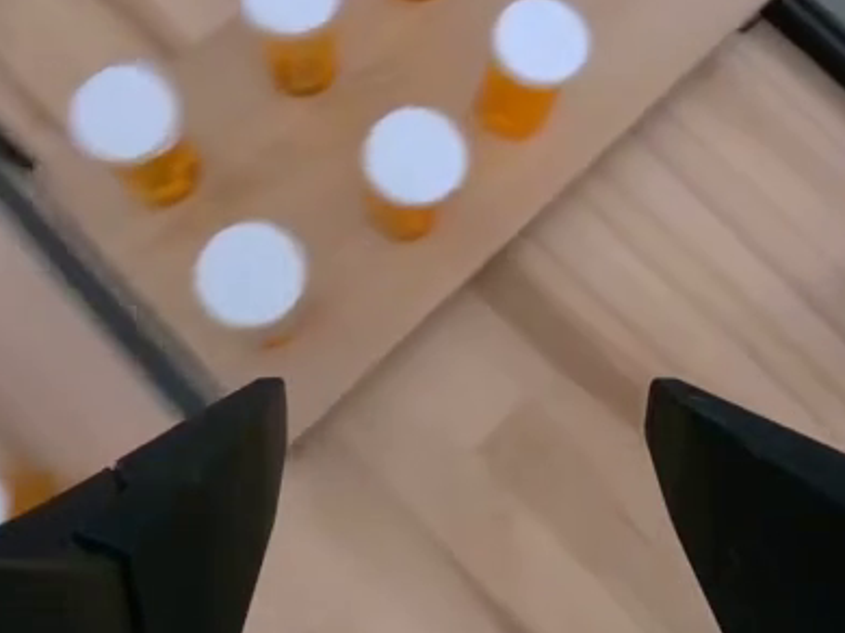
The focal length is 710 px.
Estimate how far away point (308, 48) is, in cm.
33.8
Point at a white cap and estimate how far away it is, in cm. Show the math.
Pixel: (540, 40)
Edge pixels: (507, 8), (573, 74)
Apparent size = sqrt((573 - 507)^2 + (74 - 8)^2) = 93 px
True size: about 4.5 cm
Distance from the camera = focal length * true size / apparent size = 710 * 4.5 / 93 = 34.4 cm
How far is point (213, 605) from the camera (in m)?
0.08
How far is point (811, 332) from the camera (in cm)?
42.0
